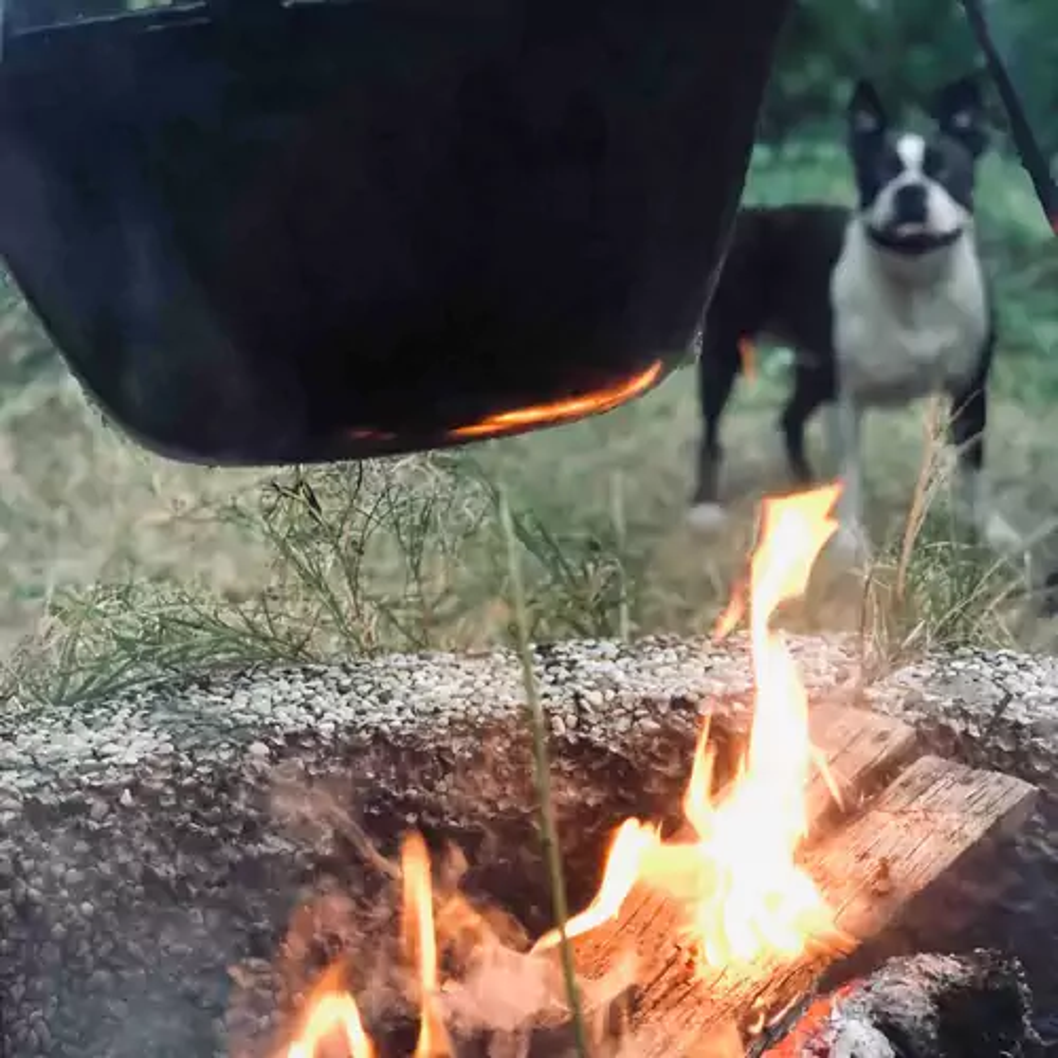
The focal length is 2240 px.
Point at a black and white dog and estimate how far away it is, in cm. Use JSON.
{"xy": [868, 305], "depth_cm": 250.8}
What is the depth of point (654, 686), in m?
2.37
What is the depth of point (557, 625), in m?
2.59
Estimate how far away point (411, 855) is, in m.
2.30
